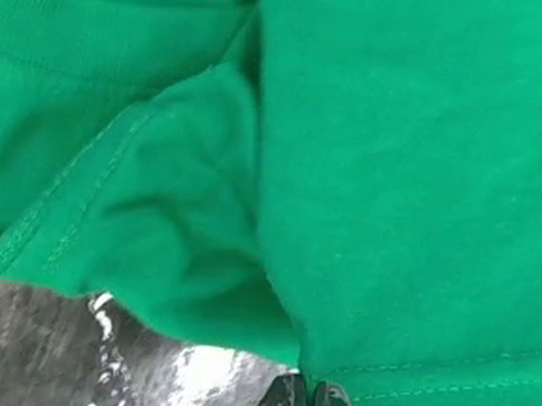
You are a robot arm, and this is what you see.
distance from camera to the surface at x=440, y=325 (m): 0.157
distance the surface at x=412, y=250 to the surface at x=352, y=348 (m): 0.026
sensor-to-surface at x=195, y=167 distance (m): 0.160
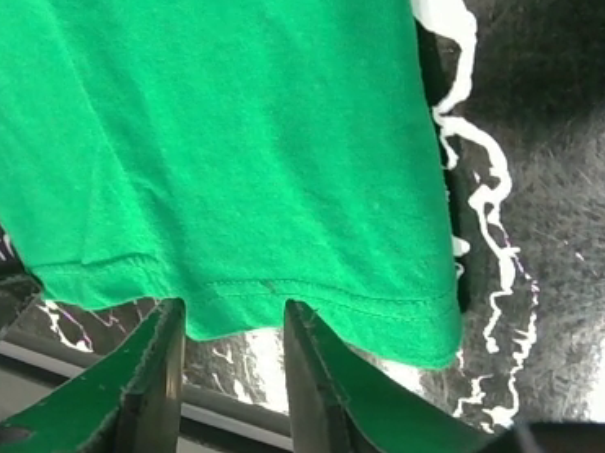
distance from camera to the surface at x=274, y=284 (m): 0.231
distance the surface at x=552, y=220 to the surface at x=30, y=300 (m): 0.235
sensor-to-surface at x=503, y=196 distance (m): 0.181
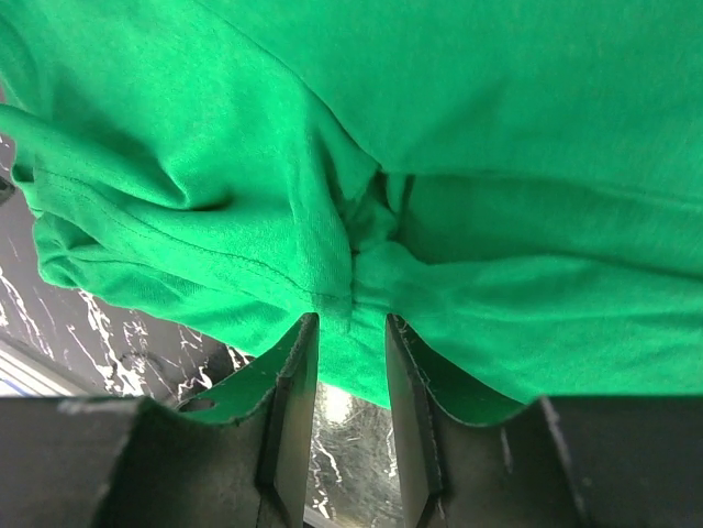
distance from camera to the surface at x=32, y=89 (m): 0.192
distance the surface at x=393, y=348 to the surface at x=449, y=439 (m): 0.069
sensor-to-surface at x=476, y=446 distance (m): 0.046
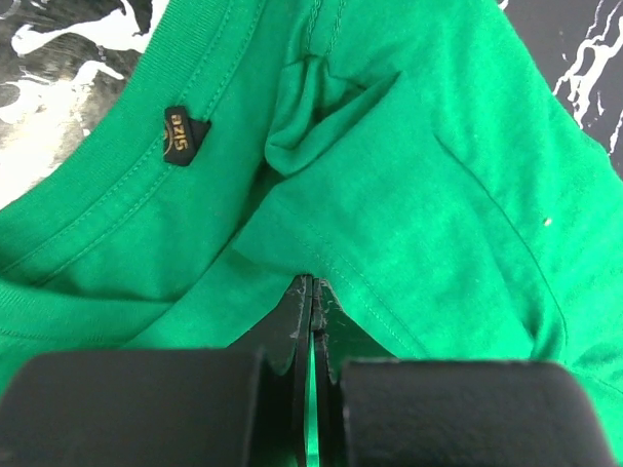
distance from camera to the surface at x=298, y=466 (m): 0.079
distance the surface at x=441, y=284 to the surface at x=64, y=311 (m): 0.144
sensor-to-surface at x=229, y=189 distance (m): 0.140
